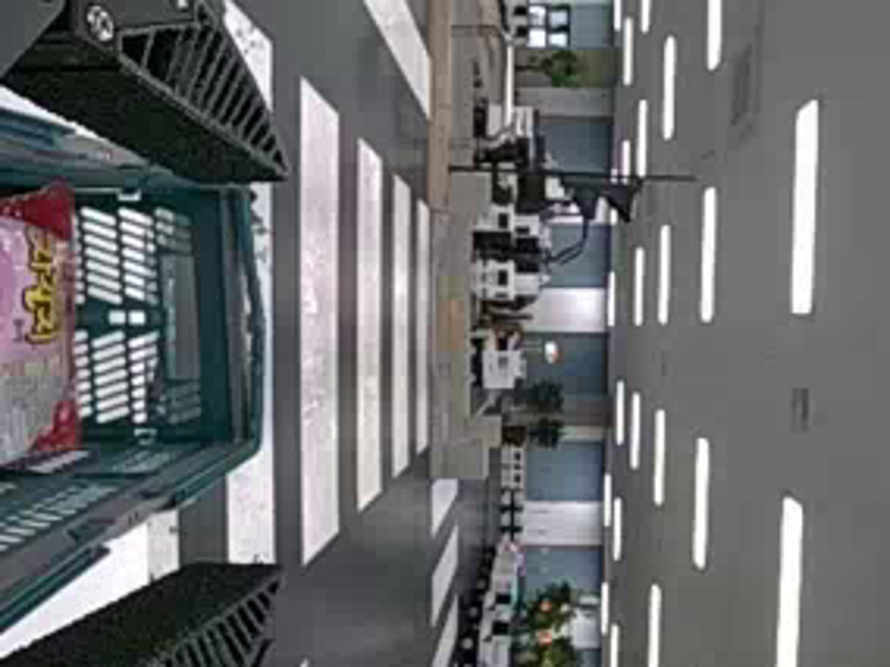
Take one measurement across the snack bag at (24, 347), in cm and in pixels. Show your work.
Physical size ≈ 16.4 cm
Edge pixels: (23, 196), (26, 455)
Size in the image = √((26 − 23)² + (455 − 196)²) = 259 px
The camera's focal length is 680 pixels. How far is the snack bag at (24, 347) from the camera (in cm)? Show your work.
Depth = focal length × physical size / size in the image = 680 × 16.4 / 259 = 43.1 cm
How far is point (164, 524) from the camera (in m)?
1.992
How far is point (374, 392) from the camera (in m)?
4.468
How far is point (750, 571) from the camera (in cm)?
506.6
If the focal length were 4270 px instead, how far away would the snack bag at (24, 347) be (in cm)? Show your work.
Depth = focal length × physical size / size in the image = 4270 × 16.4 / 259 = 270.4 cm
